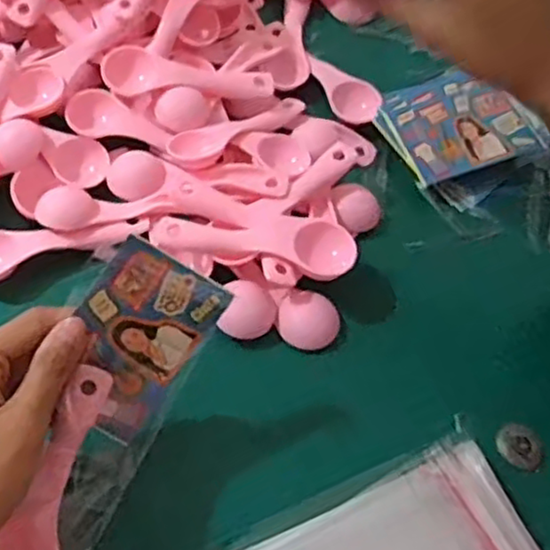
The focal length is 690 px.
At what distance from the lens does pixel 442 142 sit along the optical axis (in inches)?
18.41

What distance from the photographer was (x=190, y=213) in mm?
410

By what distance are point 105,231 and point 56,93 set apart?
10.2 cm

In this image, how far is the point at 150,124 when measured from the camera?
1.449 feet

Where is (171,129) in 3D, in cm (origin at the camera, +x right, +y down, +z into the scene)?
(-6.9, -9.6, 44.0)

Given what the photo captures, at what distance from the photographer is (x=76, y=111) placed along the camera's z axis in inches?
17.31

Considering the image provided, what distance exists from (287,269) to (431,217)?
12.0cm

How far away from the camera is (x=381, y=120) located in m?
0.472

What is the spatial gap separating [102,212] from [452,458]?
240 mm

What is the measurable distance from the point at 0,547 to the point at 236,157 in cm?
26.0

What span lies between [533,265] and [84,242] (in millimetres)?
279

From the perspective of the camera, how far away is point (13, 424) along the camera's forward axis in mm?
278

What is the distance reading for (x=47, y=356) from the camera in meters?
0.293

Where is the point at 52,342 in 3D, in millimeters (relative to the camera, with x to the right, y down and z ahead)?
(-98, 29, 296)

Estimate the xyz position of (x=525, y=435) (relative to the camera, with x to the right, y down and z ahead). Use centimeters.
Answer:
(13.3, 8.5, 39.7)

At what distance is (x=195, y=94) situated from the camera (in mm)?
444

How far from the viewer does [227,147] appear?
0.435 meters
